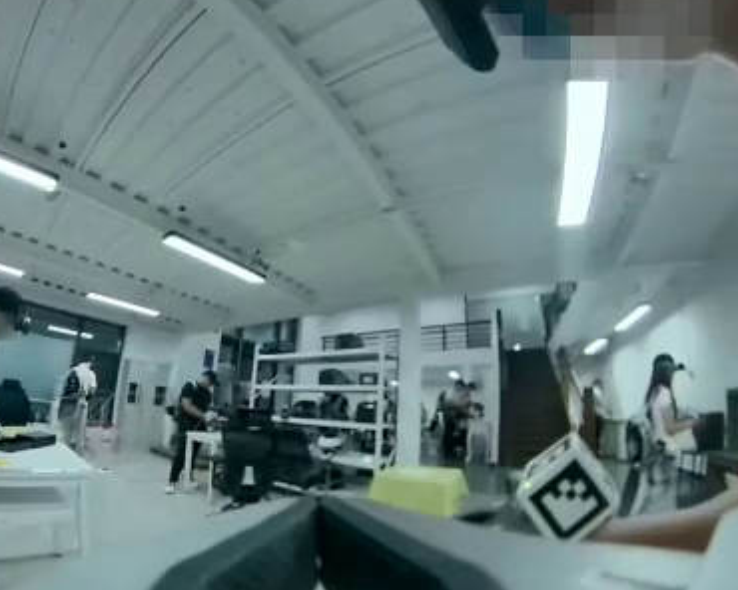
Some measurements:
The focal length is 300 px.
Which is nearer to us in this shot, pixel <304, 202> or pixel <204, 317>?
Pixel <304, 202>

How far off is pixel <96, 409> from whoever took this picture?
Approx. 3.64 metres

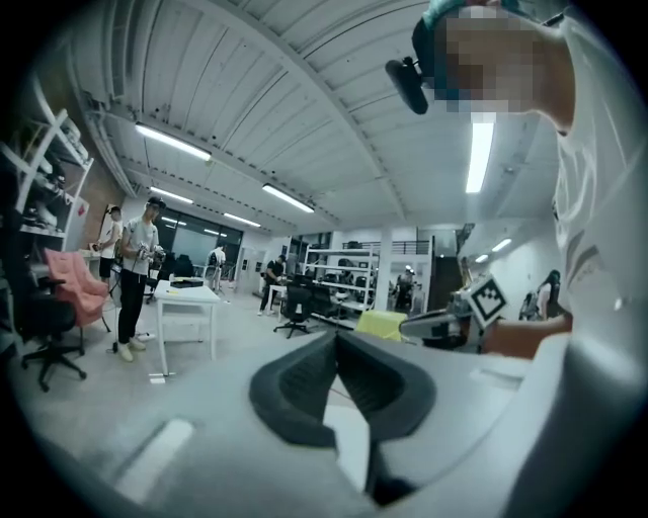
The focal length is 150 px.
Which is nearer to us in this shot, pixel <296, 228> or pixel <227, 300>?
Pixel <227, 300>

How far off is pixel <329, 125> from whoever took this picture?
Approx. 1.60 metres

